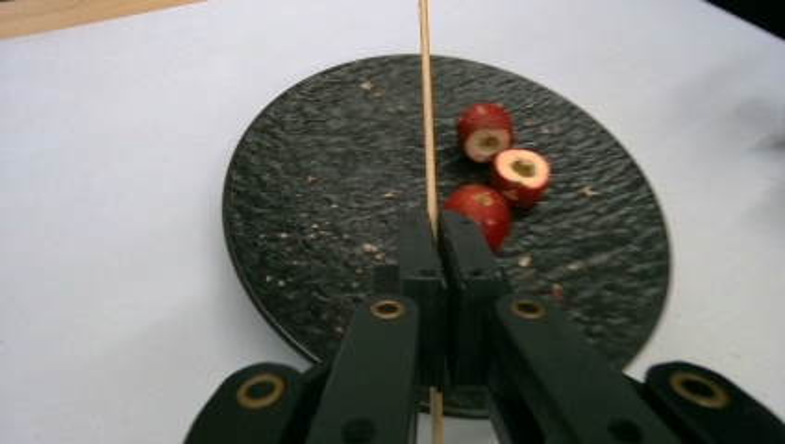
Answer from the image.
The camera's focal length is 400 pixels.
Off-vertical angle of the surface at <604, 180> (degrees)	71 degrees
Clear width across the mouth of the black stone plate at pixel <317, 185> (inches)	8 inches
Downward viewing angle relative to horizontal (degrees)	54 degrees
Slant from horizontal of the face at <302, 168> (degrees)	13 degrees
